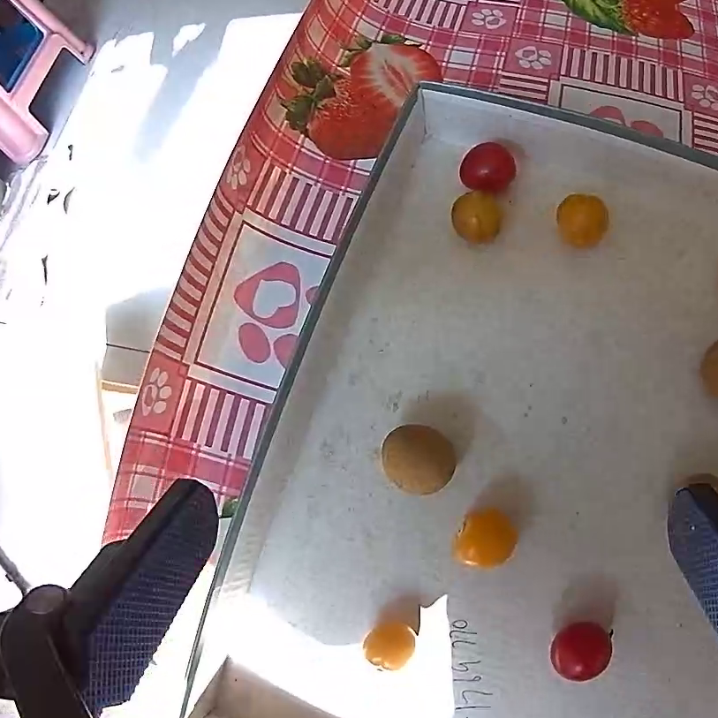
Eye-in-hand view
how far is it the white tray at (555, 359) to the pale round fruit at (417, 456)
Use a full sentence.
The Euclidean distance from the white tray at (555, 359) to the pale round fruit at (417, 456) measures 0.067 m.
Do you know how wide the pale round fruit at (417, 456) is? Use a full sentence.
Measured across, the pale round fruit at (417, 456) comes to 0.026 m.
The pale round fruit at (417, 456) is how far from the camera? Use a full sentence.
The camera sees the pale round fruit at (417, 456) at a depth of 0.181 m.
